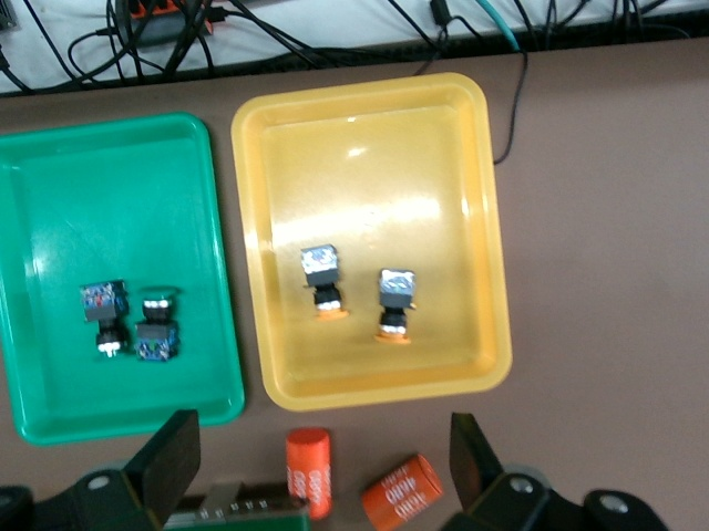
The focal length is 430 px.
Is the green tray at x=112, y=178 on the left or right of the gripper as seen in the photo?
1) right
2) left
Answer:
2
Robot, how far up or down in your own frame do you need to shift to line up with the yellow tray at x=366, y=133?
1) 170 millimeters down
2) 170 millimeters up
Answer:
2
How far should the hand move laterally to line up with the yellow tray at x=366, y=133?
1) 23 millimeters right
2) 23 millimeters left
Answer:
1
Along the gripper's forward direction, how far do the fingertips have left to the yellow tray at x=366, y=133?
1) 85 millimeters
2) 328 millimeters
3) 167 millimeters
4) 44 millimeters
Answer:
2
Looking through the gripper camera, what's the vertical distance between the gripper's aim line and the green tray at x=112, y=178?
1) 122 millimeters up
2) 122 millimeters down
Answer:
1
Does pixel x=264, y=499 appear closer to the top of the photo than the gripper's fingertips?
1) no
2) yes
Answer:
1
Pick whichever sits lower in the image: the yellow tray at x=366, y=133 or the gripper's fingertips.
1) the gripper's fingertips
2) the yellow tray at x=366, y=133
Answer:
1
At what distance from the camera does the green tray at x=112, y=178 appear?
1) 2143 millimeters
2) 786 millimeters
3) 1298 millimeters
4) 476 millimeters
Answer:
4
